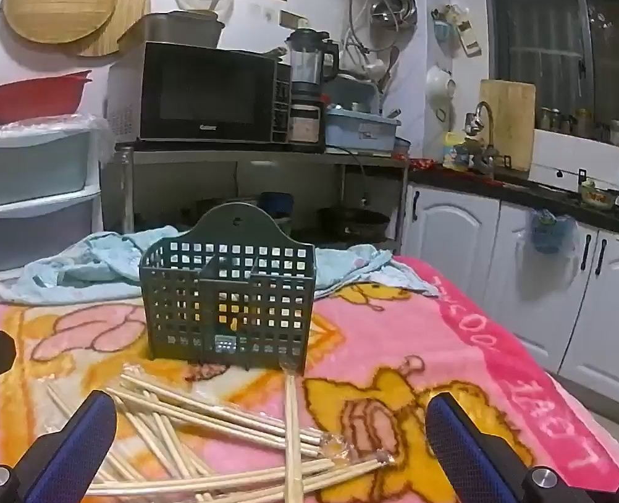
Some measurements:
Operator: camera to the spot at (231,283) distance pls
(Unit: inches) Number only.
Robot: 14.1
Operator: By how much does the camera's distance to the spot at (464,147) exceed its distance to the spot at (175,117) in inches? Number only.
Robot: 36.6
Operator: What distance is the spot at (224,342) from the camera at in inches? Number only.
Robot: 15.1
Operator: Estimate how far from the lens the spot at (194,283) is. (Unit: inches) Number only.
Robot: 14.1
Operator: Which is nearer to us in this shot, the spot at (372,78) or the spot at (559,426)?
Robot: spot at (559,426)
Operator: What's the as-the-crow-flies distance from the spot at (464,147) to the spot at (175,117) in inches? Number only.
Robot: 58.0
